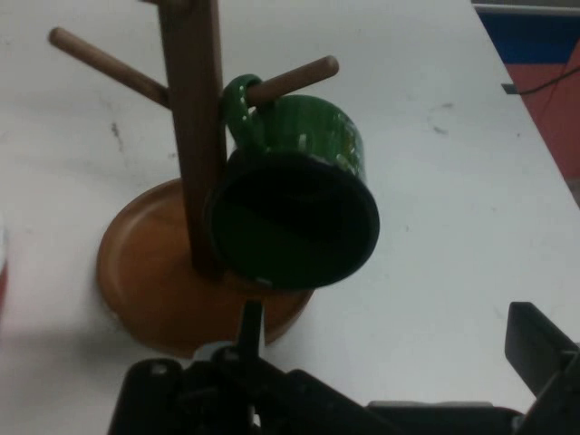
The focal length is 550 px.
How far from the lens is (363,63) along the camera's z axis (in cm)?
58.4

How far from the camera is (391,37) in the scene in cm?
62.2

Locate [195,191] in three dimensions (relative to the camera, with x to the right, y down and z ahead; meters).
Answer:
(-0.054, -0.014, 0.313)

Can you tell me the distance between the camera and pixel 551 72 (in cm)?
110.3

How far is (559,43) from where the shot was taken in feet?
3.41

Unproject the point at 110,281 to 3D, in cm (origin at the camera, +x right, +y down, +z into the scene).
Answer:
(-11.9, 4.3, 36.3)

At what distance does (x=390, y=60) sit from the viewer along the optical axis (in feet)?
1.94

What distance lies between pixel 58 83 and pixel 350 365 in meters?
0.39

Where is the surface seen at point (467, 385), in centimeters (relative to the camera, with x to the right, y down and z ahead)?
(10.9, 10.5, 34.2)

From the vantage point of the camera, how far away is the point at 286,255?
330 millimetres

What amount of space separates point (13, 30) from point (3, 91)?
11.6 cm

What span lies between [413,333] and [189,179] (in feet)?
0.59

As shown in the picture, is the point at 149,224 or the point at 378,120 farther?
the point at 378,120

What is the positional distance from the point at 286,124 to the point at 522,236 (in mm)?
240

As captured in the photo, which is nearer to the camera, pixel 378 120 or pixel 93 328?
pixel 93 328

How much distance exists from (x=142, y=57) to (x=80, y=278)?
0.28m

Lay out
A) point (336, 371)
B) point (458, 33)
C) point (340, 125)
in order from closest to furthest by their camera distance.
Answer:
1. point (340, 125)
2. point (336, 371)
3. point (458, 33)

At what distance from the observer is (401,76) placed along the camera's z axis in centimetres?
57.1

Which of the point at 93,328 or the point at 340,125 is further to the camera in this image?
the point at 93,328

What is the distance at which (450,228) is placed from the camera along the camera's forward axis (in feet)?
1.41

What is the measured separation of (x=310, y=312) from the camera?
0.37 meters

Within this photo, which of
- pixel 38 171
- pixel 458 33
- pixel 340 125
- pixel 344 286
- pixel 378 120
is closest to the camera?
pixel 340 125

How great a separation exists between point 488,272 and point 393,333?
93 millimetres
